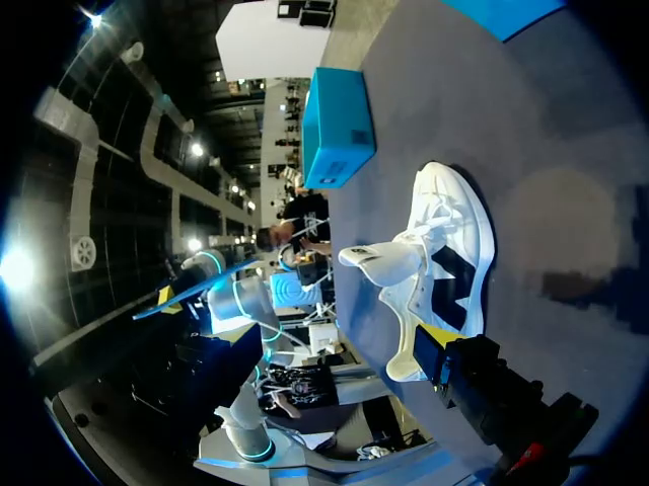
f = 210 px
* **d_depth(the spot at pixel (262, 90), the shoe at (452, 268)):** 5.50 meters.
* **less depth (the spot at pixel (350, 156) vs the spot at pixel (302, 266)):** The spot at pixel (350, 156).
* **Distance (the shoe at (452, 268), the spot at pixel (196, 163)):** 8.40 meters.
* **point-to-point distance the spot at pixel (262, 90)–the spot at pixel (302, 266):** 6.93 meters.
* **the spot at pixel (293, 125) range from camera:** 6.59 meters.
